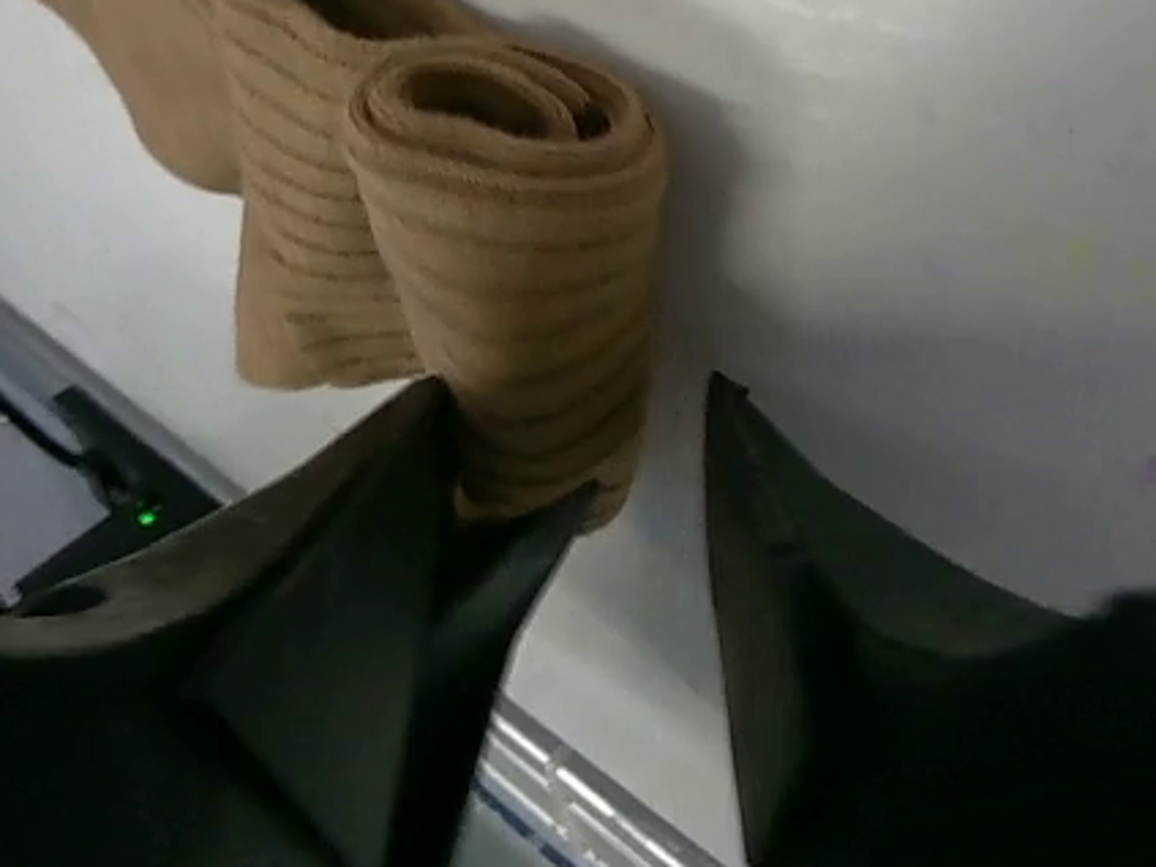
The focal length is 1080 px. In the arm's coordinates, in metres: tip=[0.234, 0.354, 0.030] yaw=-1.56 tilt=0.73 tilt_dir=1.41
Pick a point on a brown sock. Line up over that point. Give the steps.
Brown sock: at (445, 184)
Going straight down, the gripper lands at: (651, 341)
Error right in the image: about -0.008 m
Error up in the image: about 0.042 m
Image right, in the arm's axes = (cos(yaw), sin(yaw)) = (cos(-1.56), sin(-1.56)) = (0.011, -1.000)
Image up, in the arm's axes = (-sin(yaw), cos(yaw)) = (1.000, 0.011)
Move = error right * image right + error up * image up = -0.008 * (0.011, -1.000) + 0.042 * (1.000, 0.011) = (0.042, 0.008) m
Target = tip + move = (0.234, 0.354) + (0.042, 0.008) = (0.276, 0.362) m
Distance to move = sqrt(0.042^2 + 0.008^2) = 0.043 m
Lined up already (within 0.02 m)? 0.043 >= 0.02, so no
